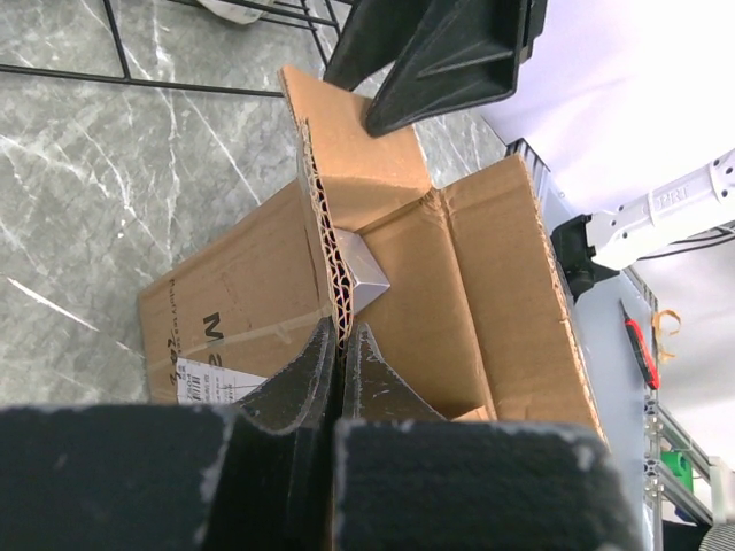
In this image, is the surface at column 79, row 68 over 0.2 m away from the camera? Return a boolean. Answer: true
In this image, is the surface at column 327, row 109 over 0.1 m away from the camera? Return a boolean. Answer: true
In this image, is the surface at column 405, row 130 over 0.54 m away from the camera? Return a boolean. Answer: false
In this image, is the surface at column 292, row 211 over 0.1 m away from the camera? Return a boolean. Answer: true
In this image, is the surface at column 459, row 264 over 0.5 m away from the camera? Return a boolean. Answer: false
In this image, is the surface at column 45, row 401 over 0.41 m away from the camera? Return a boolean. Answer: false
